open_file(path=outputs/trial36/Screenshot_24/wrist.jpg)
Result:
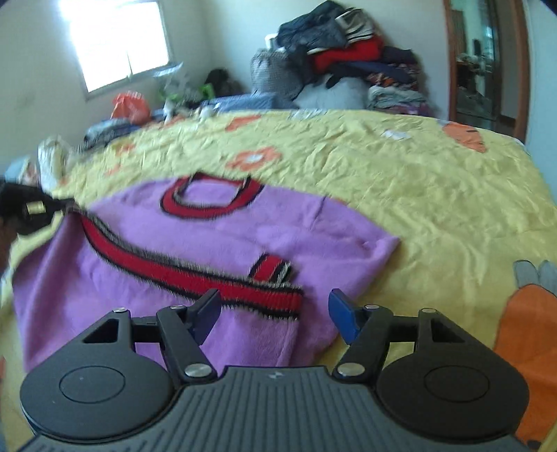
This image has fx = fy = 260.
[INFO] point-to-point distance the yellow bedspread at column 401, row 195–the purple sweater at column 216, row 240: 0.211m
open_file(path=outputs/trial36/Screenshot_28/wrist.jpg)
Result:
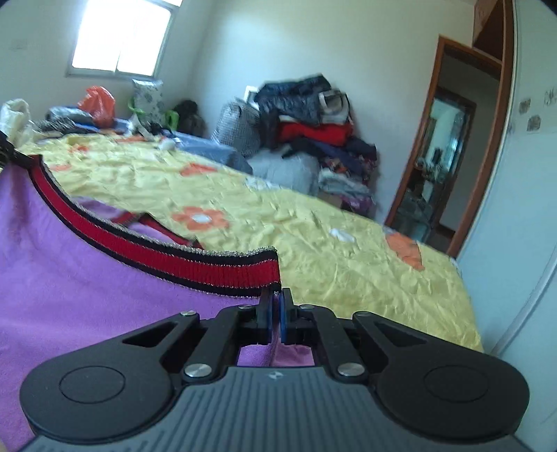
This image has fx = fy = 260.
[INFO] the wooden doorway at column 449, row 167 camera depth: 3.186m
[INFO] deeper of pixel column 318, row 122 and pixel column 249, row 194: pixel column 318, row 122
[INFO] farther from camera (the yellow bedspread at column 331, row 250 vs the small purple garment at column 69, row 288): the yellow bedspread
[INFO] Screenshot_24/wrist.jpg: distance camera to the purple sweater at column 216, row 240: 0.256m
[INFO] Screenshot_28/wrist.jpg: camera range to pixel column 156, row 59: 2.196m
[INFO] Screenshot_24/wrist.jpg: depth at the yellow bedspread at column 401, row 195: 0.275m
